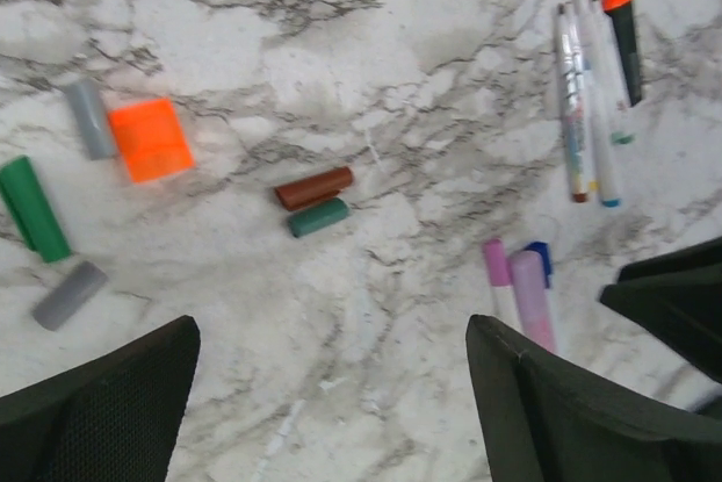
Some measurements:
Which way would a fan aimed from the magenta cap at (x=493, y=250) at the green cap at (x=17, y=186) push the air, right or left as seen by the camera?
left
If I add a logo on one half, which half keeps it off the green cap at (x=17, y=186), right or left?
right
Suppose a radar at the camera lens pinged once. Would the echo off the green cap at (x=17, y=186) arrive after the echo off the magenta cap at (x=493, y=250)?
no
